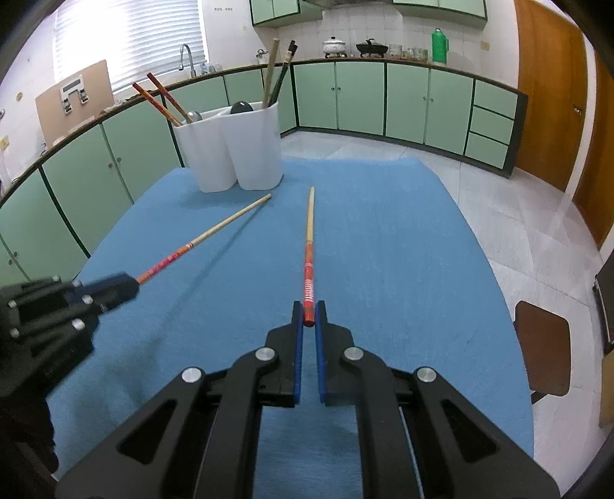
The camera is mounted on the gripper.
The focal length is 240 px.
- does the spot at <227, 348> exceed 0.08m in distance from the camera
Return a boolean.
- true
- The spot at <486, 268> or the spot at <334, 435>, which one's closer?
- the spot at <334, 435>
- Need the camera-distance difference: the spot at <174, 219> minus the spot at <274, 369>. A rough figure will do.
- 0.23m
- In the actual world, the spot at <274, 369> is how far from the spot at <227, 348>? A rough figure will do.
- 0.11m
- I want the depth gap: how far behind the spot at <116, 315> is the spot at <203, 101>? A rough figure will do.
- 1.06m
